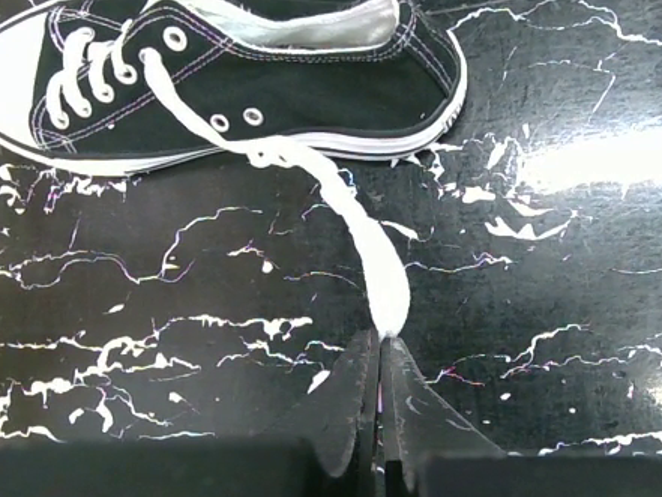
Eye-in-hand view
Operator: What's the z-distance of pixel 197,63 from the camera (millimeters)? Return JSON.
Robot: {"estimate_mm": 249}
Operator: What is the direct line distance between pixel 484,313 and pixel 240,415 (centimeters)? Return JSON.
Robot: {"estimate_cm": 13.8}
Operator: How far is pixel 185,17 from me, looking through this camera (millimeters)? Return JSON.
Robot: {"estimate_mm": 235}
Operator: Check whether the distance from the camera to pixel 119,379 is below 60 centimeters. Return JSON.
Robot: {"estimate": true}
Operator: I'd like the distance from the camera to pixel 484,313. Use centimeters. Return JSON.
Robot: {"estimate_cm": 26.3}
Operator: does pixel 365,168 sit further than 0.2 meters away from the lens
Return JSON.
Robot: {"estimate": true}
